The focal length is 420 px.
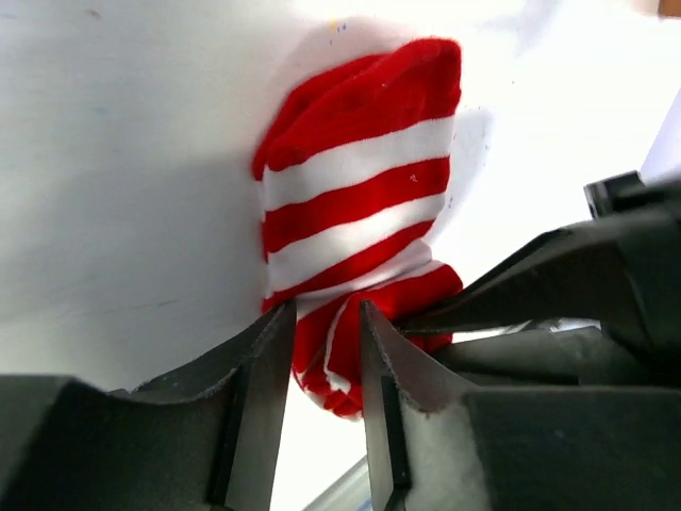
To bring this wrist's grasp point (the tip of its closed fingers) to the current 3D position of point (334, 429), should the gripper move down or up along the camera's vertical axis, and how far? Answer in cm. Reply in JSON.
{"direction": "down", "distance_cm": 7.8}

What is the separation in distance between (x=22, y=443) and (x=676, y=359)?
0.104 metres

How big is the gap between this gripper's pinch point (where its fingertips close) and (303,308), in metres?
0.007

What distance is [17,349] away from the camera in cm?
9.3

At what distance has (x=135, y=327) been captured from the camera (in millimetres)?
113

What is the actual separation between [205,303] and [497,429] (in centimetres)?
10.9

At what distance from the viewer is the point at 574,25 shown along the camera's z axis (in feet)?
0.706

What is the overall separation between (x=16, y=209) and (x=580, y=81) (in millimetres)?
294

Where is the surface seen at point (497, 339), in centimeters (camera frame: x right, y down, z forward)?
(6.3, 3.2, 16.4)

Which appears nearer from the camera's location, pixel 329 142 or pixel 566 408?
pixel 566 408

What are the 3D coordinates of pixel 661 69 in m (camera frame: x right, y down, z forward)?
(0.294, -0.172, 0.376)

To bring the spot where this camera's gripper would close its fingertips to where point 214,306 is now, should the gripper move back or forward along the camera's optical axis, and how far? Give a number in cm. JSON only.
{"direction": "back", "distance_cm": 2.0}

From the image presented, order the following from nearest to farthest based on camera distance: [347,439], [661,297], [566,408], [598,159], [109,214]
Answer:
[566,408]
[661,297]
[109,214]
[347,439]
[598,159]

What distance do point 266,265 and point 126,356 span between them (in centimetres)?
4.9

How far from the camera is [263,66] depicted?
105mm

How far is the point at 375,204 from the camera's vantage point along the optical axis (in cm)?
14.6

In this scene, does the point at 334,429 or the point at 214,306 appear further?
the point at 334,429

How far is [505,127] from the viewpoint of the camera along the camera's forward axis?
214 millimetres

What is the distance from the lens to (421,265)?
18.0 centimetres

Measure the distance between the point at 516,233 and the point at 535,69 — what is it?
0.406ft

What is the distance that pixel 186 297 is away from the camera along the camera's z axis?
120 millimetres

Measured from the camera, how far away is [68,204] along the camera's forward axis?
0.288 feet

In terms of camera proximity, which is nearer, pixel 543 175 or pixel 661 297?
pixel 661 297

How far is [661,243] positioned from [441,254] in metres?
0.153

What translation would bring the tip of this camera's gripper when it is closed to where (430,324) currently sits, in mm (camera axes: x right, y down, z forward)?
(40, 7, 5)

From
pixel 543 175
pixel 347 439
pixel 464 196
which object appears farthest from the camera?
pixel 543 175

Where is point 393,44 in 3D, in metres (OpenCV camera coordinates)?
(0.017, -0.069, 0.133)
